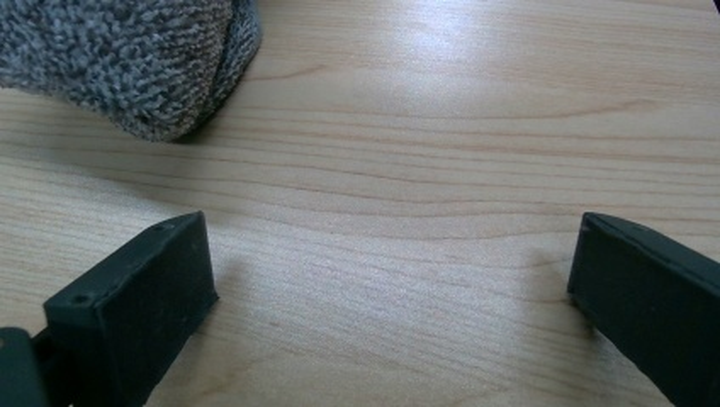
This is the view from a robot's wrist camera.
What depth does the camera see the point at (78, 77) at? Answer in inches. 3.0 inches
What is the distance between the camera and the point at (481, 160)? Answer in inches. 4.6 inches
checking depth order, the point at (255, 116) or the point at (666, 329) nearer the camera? The point at (666, 329)
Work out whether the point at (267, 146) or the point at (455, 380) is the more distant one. The point at (267, 146)
